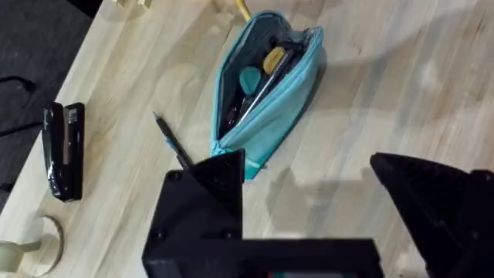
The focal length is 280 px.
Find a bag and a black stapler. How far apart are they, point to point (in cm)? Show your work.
Bag: at (256, 135), depth ≈ 35.2 cm
Black stapler: at (62, 118), depth ≈ 50.4 cm
Offset in the image plane ≈ 34.3 cm
Depth offset = 50.4 − 35.2 = 15.2 cm
Distance = √(offset in the image plane² + depth offset²) = √(34.3² + 15.2²) = 37.5 cm
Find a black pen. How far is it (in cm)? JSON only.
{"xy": [184, 159], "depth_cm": 44.4}
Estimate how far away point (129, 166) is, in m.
0.48
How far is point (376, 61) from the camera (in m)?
0.39
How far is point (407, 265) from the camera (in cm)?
32.8
